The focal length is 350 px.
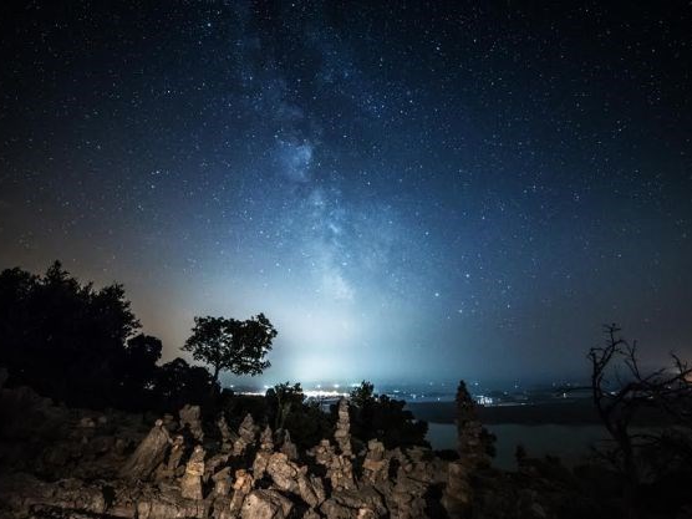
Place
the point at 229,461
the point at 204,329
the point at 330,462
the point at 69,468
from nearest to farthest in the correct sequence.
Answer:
the point at 69,468 < the point at 229,461 < the point at 330,462 < the point at 204,329

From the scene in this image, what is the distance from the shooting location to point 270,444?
2088 centimetres

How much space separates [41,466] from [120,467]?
2922mm

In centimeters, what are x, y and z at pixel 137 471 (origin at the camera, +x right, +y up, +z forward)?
(-943, -966, 1598)

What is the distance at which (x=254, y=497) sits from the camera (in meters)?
14.9

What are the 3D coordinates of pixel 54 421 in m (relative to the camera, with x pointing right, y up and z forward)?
(-15.10, -8.46, 18.36)

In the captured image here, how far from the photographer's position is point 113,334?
41.5m

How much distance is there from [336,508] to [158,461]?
8753mm

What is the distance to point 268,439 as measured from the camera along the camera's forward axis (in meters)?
22.1

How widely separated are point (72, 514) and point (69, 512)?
306mm

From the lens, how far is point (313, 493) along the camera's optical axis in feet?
57.2

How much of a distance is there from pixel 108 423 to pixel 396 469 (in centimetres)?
1847

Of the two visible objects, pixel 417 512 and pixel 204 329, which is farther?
pixel 204 329

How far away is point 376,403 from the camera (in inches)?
1697

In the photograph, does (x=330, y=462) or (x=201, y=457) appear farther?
(x=330, y=462)

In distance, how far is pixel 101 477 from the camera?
1543 centimetres

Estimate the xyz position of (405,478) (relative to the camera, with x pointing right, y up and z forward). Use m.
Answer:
(3.72, -13.81, 21.71)

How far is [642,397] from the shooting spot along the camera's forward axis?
7.69m

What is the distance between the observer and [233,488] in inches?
631

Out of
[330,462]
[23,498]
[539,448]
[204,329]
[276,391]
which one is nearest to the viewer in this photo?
[23,498]

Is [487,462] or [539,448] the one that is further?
[539,448]

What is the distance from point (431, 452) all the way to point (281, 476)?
17.8 metres

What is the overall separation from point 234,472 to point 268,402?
84.4ft
